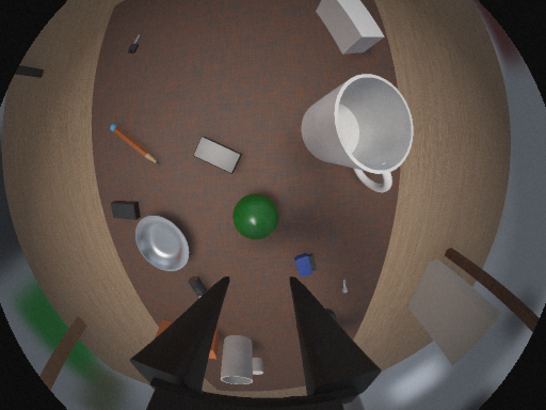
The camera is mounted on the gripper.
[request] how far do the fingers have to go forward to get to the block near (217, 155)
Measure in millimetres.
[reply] About 76mm.
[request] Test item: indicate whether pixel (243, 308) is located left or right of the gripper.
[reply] Left.
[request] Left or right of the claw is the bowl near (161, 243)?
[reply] Left.
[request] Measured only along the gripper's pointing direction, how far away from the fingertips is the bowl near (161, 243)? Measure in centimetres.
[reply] About 9.8cm.
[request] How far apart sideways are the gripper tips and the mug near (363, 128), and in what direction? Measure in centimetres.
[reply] Right by 13.7cm.
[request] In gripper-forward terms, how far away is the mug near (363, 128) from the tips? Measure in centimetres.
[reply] About 8.5cm.
